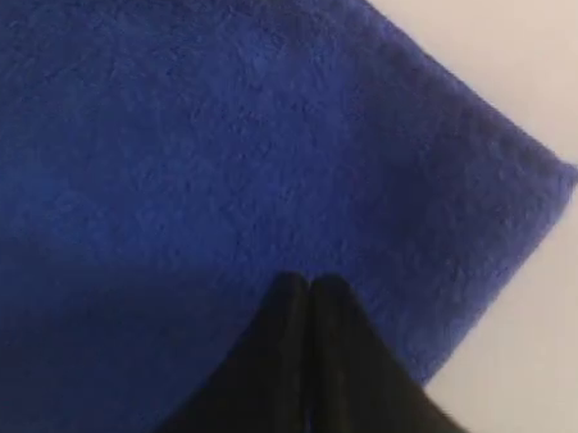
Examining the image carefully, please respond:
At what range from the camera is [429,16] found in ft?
0.48

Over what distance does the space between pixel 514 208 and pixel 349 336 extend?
79 mm

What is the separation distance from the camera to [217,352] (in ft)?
0.52

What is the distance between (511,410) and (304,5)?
11.3cm

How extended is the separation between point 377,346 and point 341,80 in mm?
75

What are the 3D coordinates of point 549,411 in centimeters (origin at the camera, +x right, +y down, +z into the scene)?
(6.6, 4.9, 16.5)

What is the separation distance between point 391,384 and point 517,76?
0.10m

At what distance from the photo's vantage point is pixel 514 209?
0.506 feet

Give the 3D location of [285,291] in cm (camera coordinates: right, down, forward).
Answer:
(-0.1, 1.3, 10.8)

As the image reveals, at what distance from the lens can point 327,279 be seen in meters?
0.11

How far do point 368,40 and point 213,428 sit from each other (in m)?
0.10

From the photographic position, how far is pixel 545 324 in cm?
16.1

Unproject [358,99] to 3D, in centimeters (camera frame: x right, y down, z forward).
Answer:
(1.7, -2.8, 14.8)

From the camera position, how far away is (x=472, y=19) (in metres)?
0.15

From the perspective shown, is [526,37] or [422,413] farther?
[526,37]

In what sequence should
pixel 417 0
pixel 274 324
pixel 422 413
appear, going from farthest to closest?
pixel 417 0 → pixel 274 324 → pixel 422 413

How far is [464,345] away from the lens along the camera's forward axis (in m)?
0.16

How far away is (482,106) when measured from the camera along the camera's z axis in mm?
150

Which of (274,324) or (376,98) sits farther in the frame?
(376,98)

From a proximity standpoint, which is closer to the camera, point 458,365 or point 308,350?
point 308,350

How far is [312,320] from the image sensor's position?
0.10 metres

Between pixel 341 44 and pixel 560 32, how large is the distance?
0.05 meters

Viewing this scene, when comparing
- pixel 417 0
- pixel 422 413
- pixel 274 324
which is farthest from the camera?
pixel 417 0
